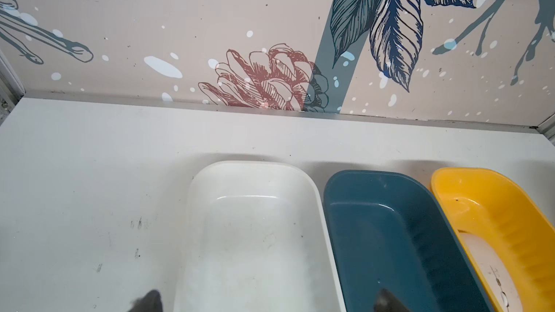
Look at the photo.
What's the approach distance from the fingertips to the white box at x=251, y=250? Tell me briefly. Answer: 17.5 centimetres.
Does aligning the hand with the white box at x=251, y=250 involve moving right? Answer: No
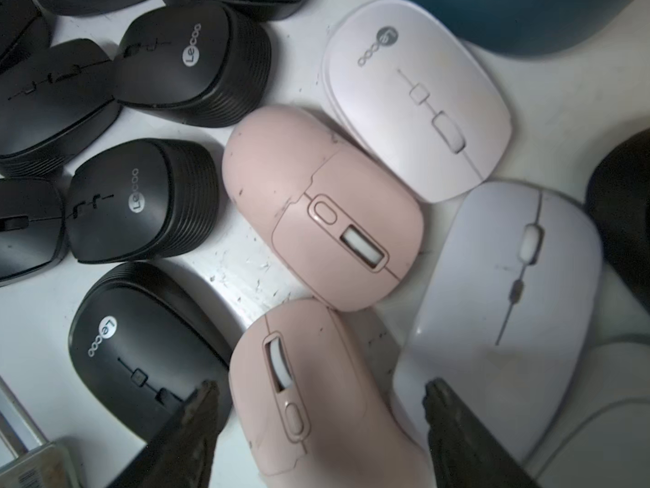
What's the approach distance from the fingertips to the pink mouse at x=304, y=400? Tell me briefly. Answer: 1.2 centimetres.
